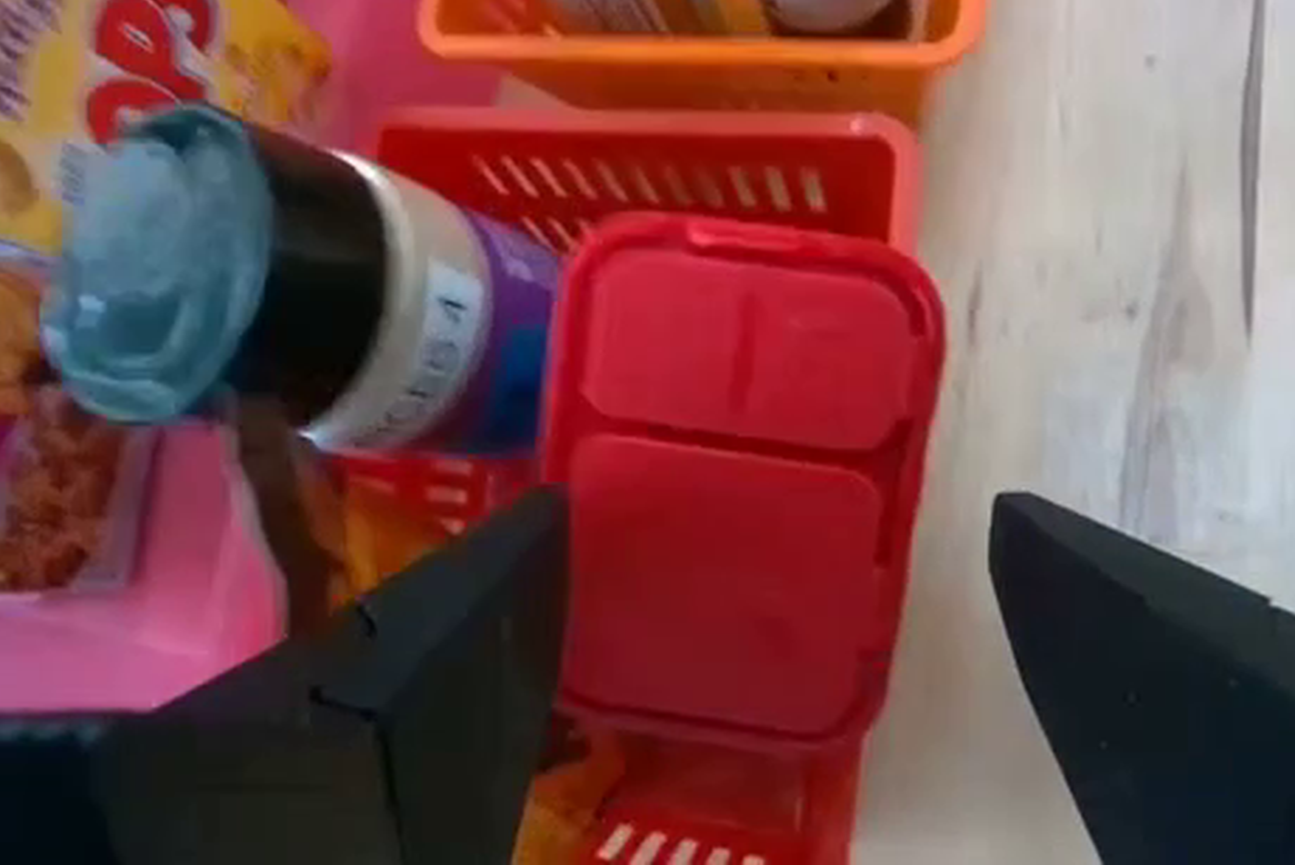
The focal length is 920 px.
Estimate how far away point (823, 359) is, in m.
0.110
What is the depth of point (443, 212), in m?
0.142
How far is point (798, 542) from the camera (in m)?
0.111
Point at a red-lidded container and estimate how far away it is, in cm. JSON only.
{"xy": [744, 353], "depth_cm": 11.1}
